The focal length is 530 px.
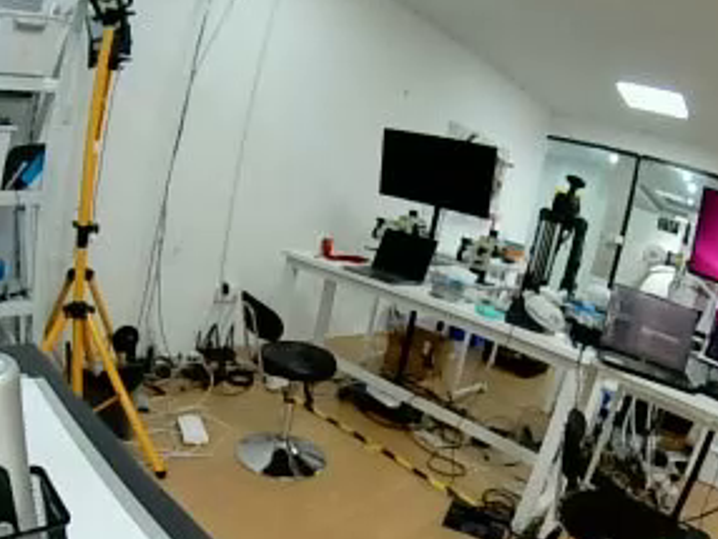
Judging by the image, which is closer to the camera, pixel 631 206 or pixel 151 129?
pixel 151 129

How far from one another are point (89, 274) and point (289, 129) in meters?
1.66

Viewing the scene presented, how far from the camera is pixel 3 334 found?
1911mm

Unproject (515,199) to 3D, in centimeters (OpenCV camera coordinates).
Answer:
(164.8, -79.2, 546.3)

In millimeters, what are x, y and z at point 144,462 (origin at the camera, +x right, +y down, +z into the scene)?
(-809, 687, 1758)

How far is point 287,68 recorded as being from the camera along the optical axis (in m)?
3.10

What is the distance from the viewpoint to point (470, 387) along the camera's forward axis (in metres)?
3.37

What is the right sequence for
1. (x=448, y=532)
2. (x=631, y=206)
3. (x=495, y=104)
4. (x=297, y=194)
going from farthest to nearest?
(x=631, y=206) > (x=495, y=104) > (x=297, y=194) > (x=448, y=532)

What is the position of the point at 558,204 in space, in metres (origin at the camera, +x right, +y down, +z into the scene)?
(1.640, -0.595, 4.189)

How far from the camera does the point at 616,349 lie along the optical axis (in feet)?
5.79

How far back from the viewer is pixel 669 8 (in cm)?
254.4

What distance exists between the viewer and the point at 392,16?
12.017 ft

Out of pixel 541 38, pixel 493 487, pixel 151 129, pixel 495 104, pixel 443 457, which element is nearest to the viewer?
pixel 493 487

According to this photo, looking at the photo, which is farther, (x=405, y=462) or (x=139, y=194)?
(x=139, y=194)

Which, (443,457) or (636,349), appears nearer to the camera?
(636,349)

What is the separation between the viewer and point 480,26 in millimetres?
3868

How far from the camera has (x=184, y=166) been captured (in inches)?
107.44

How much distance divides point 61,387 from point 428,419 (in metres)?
2.30

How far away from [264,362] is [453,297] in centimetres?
82.3

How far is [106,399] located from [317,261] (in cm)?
115.4

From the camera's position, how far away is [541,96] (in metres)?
5.19

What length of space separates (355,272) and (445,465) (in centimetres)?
97.8

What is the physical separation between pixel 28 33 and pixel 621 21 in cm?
333.2
